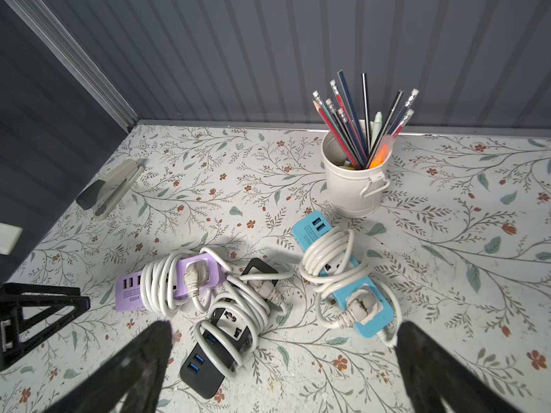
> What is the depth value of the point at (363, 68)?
40.9 centimetres
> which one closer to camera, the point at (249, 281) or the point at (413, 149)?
the point at (249, 281)
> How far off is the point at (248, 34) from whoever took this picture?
43.5 centimetres
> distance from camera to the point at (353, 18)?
35.4 centimetres
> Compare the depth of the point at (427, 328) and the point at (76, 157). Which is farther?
the point at (76, 157)
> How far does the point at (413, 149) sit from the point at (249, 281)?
36.5 centimetres
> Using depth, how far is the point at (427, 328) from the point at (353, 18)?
43.0 centimetres
